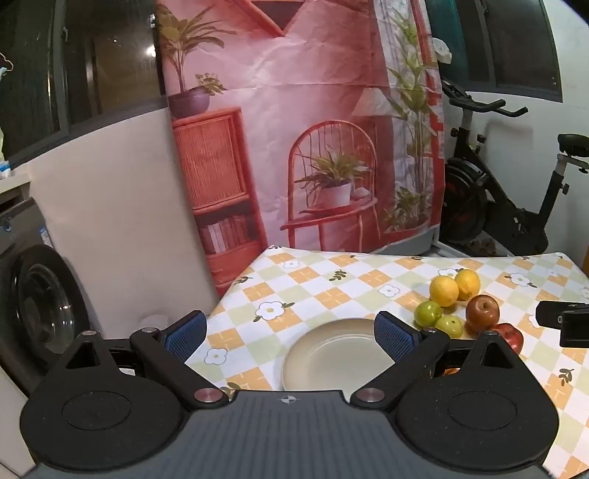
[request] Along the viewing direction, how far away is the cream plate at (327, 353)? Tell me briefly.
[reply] About 40.2 centimetres.
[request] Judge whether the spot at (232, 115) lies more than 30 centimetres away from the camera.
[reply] yes
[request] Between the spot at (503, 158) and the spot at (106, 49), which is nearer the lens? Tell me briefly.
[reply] Closer: the spot at (106, 49)
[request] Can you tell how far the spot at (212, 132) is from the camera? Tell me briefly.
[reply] Close to 76.8 centimetres.
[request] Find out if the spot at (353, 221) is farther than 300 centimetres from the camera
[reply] no
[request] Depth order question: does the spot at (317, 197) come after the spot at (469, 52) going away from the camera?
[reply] no
